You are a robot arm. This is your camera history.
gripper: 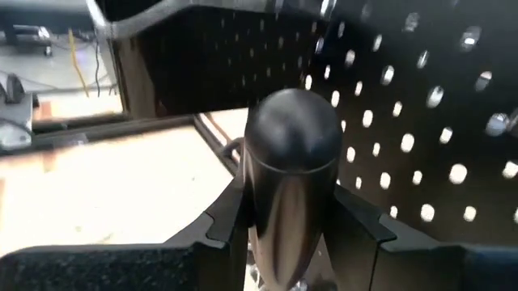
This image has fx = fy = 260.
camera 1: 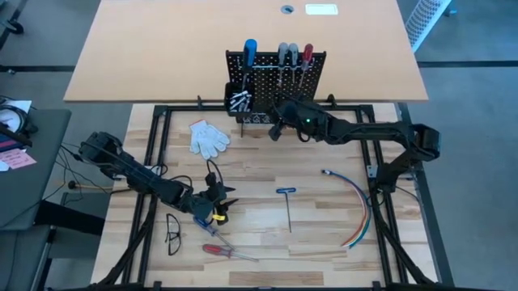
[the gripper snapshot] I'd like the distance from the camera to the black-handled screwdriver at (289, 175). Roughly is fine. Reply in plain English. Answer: It's roughly 0.07m from the lens.
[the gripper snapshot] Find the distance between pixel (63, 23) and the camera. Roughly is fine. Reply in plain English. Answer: The camera is 0.63m from pixel (63, 23).
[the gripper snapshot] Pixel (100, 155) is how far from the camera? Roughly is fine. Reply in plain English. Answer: Its depth is about 0.46m.
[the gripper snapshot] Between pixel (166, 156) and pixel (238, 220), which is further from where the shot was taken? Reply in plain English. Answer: Pixel (166, 156) sits farther back.
